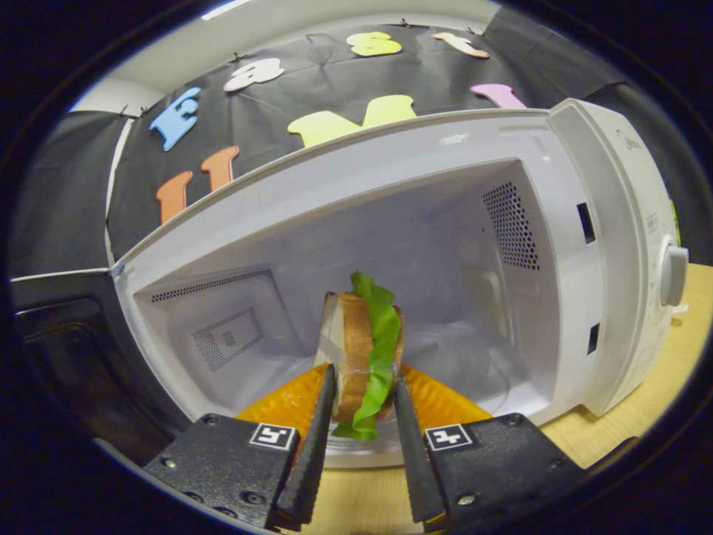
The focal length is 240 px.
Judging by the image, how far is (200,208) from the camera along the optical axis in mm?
104

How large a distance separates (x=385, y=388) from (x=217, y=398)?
0.182 metres

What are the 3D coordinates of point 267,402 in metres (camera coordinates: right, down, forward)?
(-0.041, 0.070, 0.087)

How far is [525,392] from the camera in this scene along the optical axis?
0.421 feet

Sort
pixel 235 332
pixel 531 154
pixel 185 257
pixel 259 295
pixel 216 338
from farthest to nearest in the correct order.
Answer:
pixel 259 295 → pixel 235 332 → pixel 216 338 → pixel 185 257 → pixel 531 154

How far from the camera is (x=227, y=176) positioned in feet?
1.680

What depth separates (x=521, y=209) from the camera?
0.110 meters

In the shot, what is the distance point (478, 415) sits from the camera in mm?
71

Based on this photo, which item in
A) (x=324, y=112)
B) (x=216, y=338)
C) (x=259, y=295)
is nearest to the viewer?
(x=216, y=338)

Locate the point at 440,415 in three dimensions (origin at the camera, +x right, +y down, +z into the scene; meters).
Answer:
(0.034, 0.068, 0.076)

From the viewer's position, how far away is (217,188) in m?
0.512

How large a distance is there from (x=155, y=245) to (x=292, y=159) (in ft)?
0.349

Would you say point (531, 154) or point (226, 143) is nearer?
point (531, 154)

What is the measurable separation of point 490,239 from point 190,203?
67.7 centimetres

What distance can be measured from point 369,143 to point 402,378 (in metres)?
0.129

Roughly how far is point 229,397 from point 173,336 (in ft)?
0.314

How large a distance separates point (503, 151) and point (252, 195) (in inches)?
4.69

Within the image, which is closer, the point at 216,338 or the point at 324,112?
the point at 216,338

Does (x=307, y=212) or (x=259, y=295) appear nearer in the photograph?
(x=307, y=212)

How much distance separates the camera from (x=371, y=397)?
10.2 cm

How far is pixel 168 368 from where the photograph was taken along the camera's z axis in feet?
0.416

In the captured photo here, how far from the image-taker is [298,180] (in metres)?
0.096

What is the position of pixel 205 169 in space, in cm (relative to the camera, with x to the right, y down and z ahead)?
(-42.2, -31.5, 51.7)
